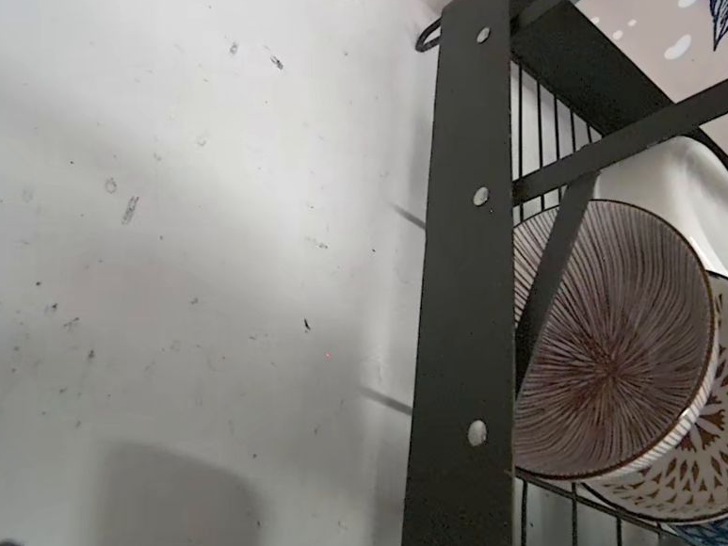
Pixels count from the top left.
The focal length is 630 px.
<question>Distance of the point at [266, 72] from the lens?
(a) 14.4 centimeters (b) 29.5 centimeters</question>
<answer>b</answer>
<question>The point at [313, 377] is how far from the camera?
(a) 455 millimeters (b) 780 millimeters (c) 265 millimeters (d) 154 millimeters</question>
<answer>c</answer>
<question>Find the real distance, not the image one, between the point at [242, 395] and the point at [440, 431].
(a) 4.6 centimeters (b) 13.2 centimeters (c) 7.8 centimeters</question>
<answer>c</answer>
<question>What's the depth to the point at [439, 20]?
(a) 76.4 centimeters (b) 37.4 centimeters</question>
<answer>b</answer>
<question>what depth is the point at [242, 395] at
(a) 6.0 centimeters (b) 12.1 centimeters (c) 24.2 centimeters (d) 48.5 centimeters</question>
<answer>c</answer>
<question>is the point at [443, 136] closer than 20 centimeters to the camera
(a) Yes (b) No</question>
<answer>b</answer>
